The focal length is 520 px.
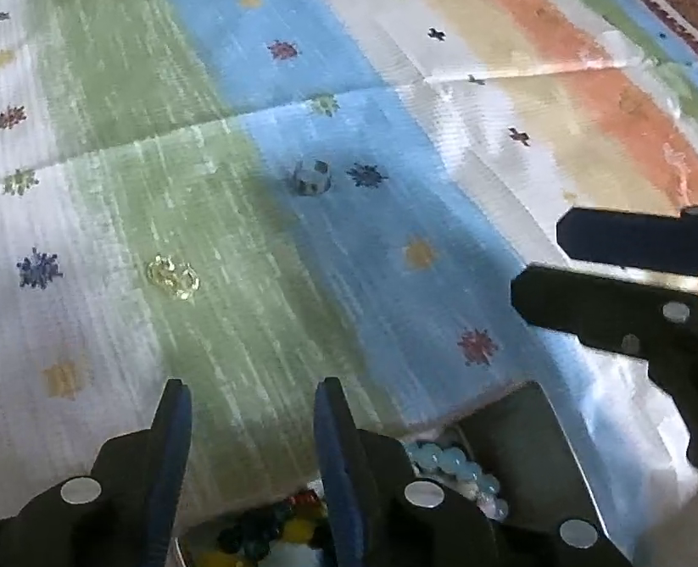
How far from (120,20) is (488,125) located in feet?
0.910

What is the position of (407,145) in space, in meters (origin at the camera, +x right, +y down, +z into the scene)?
(0.039, -0.087, 0.323)

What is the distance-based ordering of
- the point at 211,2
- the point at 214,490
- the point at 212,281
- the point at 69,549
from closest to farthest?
the point at 69,549 < the point at 214,490 < the point at 212,281 < the point at 211,2

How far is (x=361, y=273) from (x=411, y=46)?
214 millimetres

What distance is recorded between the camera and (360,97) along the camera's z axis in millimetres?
332

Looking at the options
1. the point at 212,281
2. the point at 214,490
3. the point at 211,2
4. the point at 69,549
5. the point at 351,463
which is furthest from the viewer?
the point at 211,2

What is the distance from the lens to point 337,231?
27.8 cm

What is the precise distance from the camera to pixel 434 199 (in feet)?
1.006

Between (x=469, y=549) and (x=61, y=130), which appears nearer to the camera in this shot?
(x=469, y=549)

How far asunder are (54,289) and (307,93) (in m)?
0.199

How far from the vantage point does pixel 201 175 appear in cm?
27.1

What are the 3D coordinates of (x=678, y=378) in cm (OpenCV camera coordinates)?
(7.2, 2.0, 9.5)

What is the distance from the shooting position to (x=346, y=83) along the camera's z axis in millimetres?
336

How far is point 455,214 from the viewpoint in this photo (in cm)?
30.5

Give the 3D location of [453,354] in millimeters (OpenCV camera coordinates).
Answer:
(53, 36, 260)

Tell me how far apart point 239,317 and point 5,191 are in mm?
146

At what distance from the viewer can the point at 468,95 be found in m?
0.368

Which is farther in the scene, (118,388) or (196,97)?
(196,97)

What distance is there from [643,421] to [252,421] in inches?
8.92

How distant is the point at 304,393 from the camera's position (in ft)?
0.764

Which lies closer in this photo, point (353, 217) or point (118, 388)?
point (118, 388)

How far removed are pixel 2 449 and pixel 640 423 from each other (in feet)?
1.087

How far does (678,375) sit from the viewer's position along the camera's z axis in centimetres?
9.5
